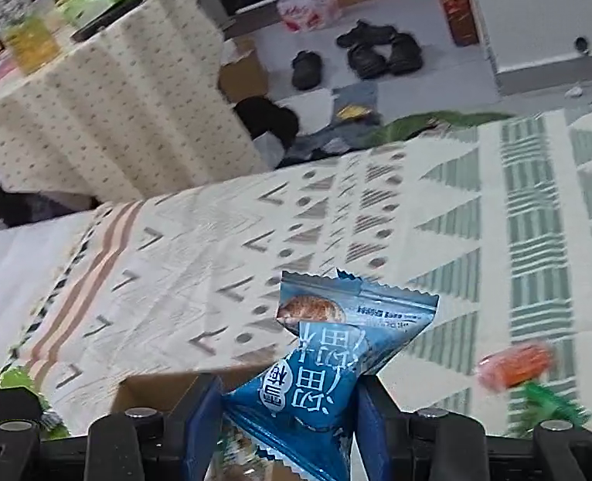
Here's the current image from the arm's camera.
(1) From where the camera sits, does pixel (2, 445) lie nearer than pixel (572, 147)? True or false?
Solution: true
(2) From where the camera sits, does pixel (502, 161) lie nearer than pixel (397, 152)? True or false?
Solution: true
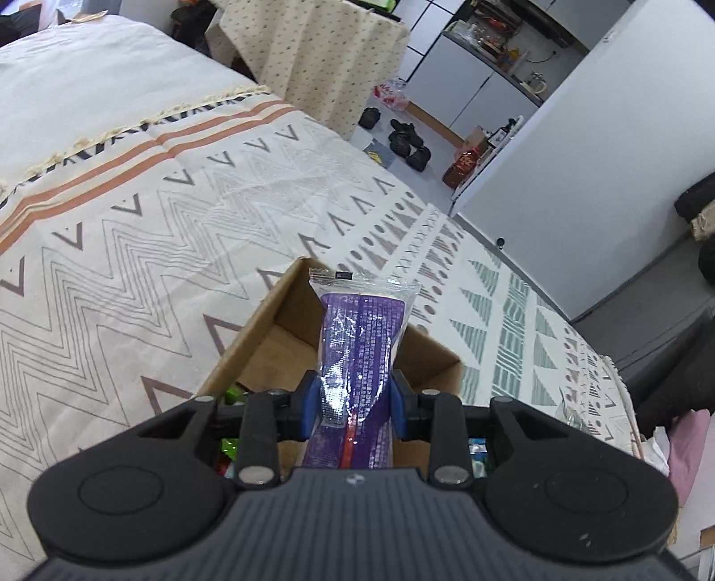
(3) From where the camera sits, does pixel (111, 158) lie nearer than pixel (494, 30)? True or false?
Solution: true
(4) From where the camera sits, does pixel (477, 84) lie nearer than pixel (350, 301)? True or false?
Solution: false
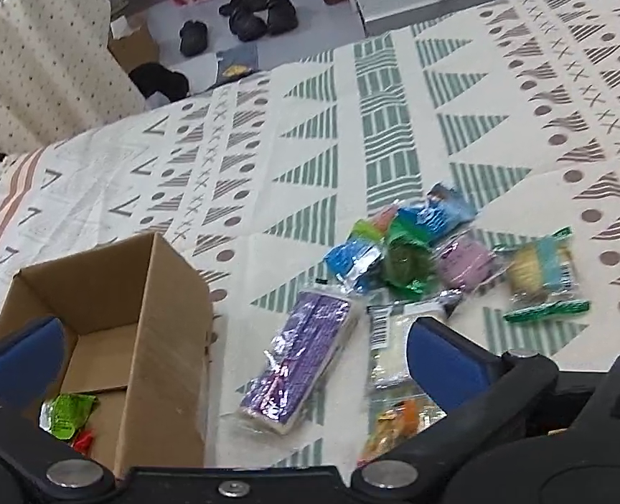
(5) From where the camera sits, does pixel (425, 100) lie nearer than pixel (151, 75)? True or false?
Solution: true
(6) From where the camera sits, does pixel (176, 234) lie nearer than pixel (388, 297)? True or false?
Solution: false
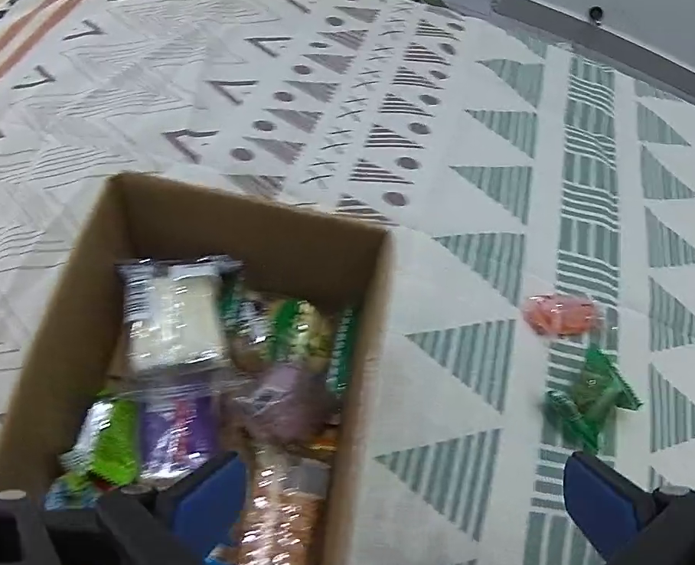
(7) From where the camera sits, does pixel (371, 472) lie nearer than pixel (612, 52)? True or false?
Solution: true
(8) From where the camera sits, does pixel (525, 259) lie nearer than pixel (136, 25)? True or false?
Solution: true
